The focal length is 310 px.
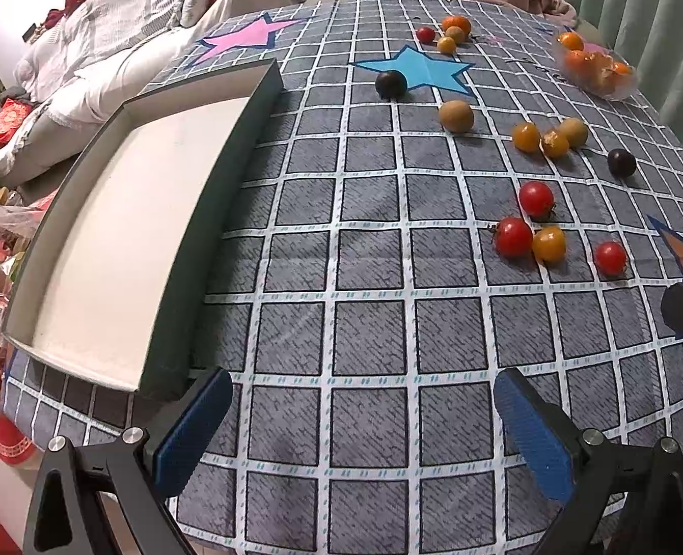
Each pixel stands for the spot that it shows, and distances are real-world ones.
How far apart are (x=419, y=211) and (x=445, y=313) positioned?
64 millimetres

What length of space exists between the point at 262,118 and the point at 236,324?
167mm

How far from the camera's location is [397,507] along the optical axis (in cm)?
10.7

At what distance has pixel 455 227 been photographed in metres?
0.168

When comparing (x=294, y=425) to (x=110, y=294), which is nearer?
(x=294, y=425)

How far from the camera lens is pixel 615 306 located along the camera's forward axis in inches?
5.17

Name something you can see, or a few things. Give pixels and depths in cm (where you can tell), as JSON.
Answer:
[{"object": "empty dark-walled tray", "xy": [216, 216], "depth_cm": 17.4}, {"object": "glass bowl", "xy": [608, 88]}]

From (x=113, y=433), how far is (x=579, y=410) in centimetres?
25.7

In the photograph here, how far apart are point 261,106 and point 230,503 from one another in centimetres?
26.6

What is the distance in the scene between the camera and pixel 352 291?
0.519 ft

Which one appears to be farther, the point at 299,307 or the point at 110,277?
the point at 110,277

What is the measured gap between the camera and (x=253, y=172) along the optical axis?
0.210m

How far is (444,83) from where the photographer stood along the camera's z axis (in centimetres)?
24.3

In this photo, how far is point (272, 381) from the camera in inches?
5.58

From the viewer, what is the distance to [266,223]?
0.185 metres

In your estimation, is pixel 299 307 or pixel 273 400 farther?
pixel 299 307

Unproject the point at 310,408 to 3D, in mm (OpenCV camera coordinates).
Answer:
(-14, 60, 134)

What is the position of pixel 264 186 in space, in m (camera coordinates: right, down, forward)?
(-0.052, -0.061, 0.201)
